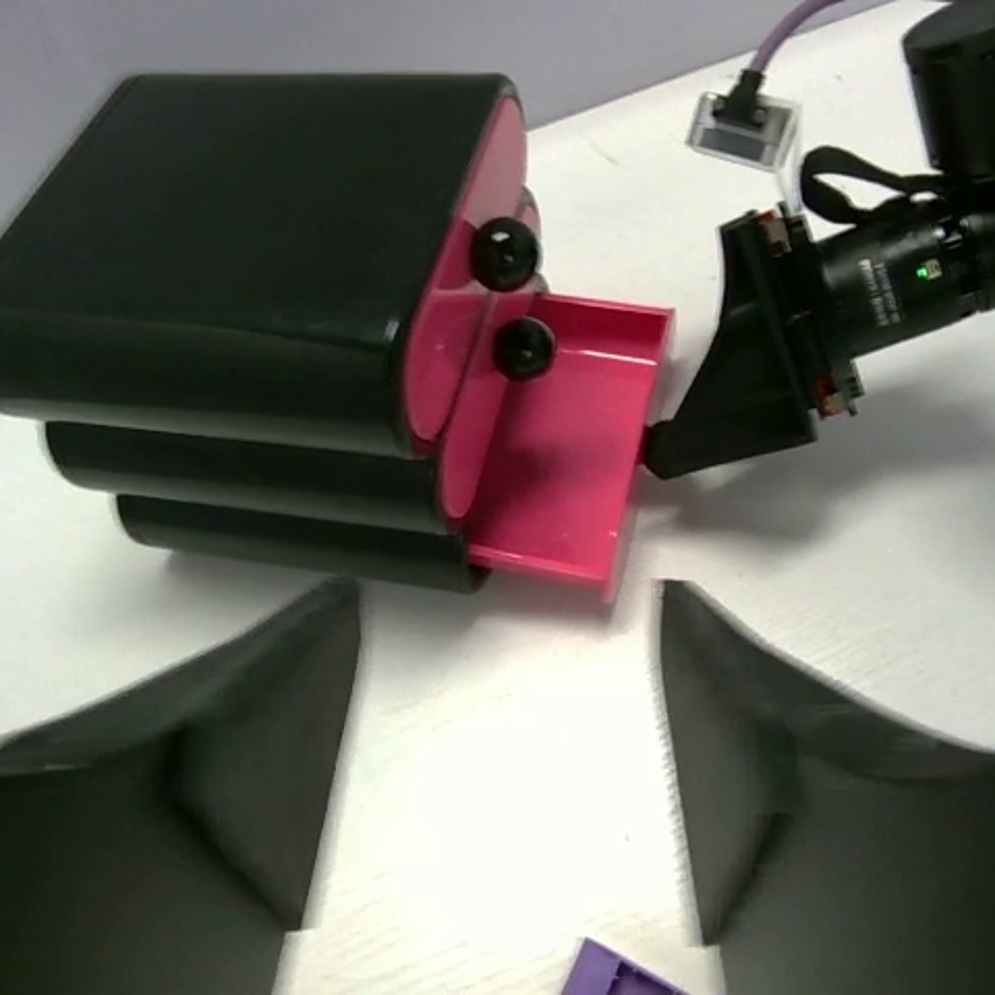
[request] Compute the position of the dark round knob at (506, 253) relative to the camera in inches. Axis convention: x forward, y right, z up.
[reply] (12.9, -0.5, 4.0)
